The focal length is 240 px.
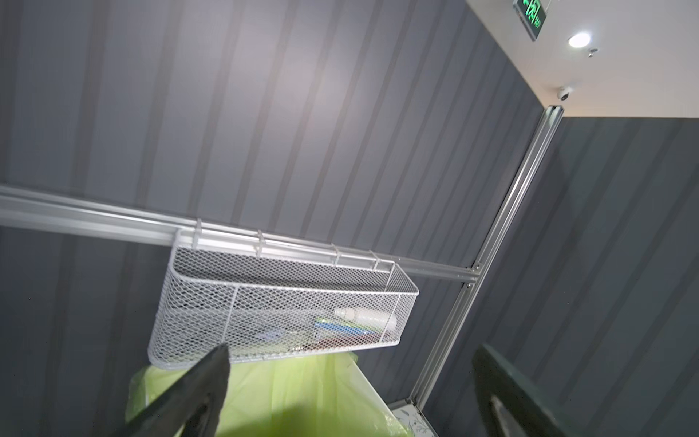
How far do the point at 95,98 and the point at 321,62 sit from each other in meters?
0.26

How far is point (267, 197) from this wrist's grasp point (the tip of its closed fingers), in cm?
32.6

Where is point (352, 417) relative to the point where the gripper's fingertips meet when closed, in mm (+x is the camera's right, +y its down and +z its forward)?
(5, 245, 296)

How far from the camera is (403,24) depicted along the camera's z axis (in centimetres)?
39.1

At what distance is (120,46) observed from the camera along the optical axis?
0.836ft

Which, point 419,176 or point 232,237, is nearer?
point 232,237

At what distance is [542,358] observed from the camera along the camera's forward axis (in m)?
0.61

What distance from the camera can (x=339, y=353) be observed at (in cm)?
43.9

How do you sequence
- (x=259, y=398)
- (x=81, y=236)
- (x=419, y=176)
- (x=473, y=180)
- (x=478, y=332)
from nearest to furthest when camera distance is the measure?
(x=81, y=236)
(x=259, y=398)
(x=419, y=176)
(x=473, y=180)
(x=478, y=332)

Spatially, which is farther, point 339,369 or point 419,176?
point 419,176

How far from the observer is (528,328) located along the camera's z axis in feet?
2.12

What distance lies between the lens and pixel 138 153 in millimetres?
291

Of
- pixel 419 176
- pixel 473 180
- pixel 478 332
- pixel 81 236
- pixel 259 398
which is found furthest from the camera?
pixel 478 332

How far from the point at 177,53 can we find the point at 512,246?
32.66 inches

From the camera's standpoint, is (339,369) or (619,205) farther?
(619,205)

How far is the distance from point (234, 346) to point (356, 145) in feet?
1.09

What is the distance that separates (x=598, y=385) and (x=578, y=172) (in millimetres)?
456

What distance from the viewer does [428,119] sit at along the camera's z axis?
0.48m

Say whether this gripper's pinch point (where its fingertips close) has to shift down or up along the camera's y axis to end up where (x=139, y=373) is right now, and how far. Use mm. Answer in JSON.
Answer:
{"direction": "down", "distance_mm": 118}

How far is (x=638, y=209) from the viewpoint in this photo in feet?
1.71

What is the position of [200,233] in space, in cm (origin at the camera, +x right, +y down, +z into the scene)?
(-19.9, 1.9, 32.7)

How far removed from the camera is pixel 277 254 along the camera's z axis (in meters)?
0.40

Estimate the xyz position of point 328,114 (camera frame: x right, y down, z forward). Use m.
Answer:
(-0.034, -0.153, 0.383)

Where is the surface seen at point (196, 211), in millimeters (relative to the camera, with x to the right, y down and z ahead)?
(-214, -10, 341)

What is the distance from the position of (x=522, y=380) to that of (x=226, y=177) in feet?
1.20

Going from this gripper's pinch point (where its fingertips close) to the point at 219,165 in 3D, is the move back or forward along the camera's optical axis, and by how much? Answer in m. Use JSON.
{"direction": "forward", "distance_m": 0.241}

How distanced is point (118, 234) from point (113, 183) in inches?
2.21
